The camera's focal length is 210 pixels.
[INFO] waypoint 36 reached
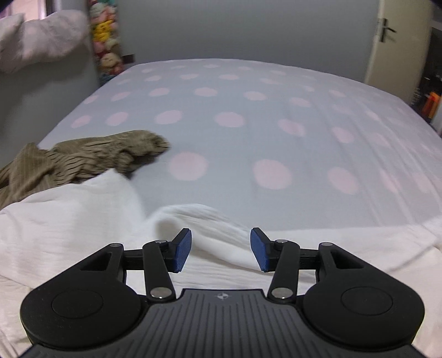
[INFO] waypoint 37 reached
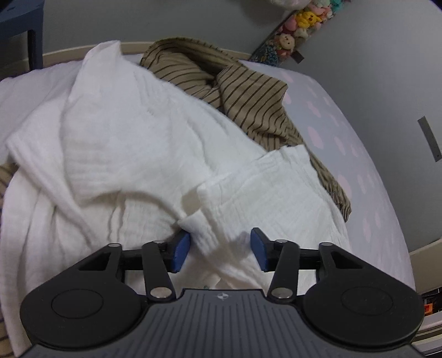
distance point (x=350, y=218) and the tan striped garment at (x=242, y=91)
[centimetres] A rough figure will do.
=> About 38 centimetres apart.
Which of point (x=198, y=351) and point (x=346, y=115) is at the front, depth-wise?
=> Point (x=198, y=351) is closest.
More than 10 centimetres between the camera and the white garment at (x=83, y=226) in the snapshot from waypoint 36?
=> Yes
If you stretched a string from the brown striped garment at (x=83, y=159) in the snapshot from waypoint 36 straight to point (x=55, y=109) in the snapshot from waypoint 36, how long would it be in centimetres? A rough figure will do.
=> Just about 150 centimetres.
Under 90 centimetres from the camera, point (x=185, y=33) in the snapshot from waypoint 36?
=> No
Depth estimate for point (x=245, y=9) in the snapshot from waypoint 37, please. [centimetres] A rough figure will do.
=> Looks like 107 centimetres.
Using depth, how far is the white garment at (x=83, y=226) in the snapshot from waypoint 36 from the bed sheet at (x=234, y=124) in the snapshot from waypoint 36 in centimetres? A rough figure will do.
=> Best guess: 34 centimetres.
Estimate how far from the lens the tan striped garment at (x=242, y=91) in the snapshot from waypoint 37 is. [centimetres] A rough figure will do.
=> That's 25 centimetres.
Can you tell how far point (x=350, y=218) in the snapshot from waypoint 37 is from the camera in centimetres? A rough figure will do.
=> About 41 centimetres from the camera.
